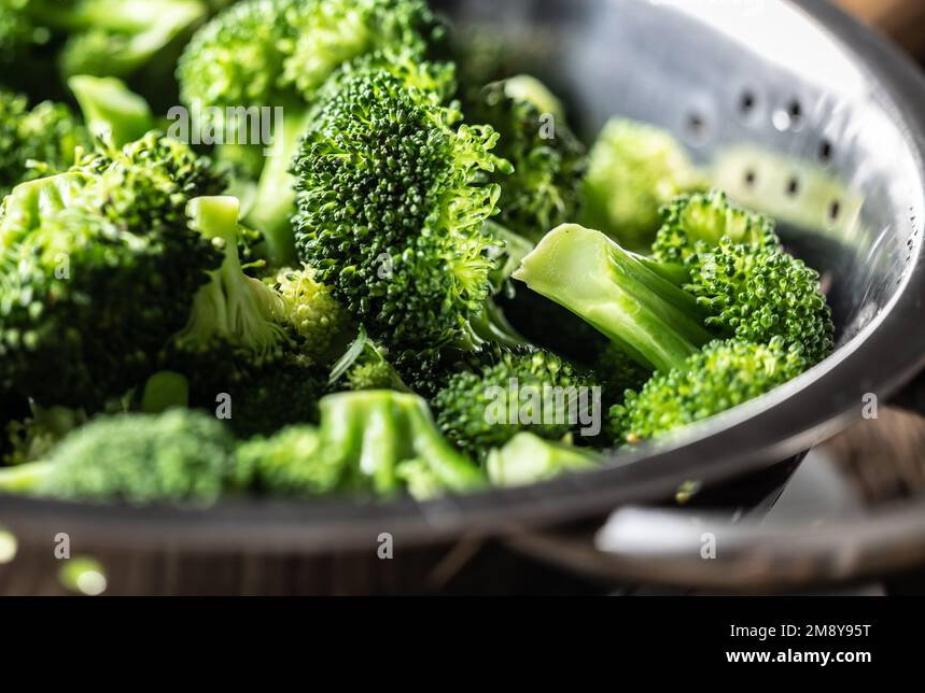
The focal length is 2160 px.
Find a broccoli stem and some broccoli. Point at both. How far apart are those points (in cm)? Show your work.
Broccoli stem: pixel (617, 295), depth ≈ 36.5 cm
Broccoli: pixel (402, 218), depth ≈ 35.9 cm
Difference in the image plane ≈ 3.9 cm
Depth difference = 36.5 - 35.9 = 0.6 cm
Straight-line distance = √(difference in the image plane² + depth difference²) = √(3.9² + 0.6²) = 3.9 cm
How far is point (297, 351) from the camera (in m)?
0.361
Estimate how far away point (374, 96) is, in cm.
37.3
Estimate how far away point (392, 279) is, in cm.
35.9
